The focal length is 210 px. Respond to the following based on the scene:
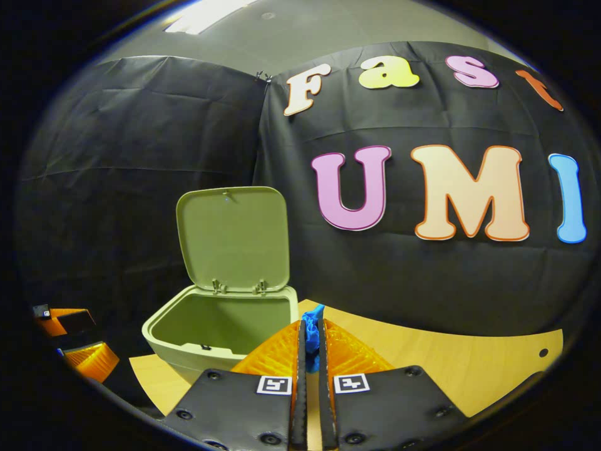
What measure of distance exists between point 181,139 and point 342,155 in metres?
0.718

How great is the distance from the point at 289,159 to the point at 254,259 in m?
0.611

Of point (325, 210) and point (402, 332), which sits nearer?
point (402, 332)

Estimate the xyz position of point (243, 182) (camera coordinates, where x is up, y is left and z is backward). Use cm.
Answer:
(25.5, 29.3, -101.6)

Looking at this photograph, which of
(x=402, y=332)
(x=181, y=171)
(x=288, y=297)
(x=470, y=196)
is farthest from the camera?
(x=181, y=171)

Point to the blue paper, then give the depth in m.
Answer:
[312,336], 0.109 m

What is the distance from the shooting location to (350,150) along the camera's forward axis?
2.162 feet

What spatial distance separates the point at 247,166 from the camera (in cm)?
102.2

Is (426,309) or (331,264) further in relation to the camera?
(331,264)

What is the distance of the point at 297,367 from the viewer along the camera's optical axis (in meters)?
0.073

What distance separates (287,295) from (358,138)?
23.60 inches

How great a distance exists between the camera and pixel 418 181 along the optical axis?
0.503m

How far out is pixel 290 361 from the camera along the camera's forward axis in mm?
78

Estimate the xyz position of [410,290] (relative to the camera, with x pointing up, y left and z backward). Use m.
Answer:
(-0.211, -0.328, -0.524)

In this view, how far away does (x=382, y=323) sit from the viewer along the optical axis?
542 millimetres

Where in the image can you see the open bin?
(162,332)

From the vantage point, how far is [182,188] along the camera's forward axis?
0.818 metres

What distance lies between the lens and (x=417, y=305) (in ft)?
1.657

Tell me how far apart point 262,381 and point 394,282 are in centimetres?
60.1
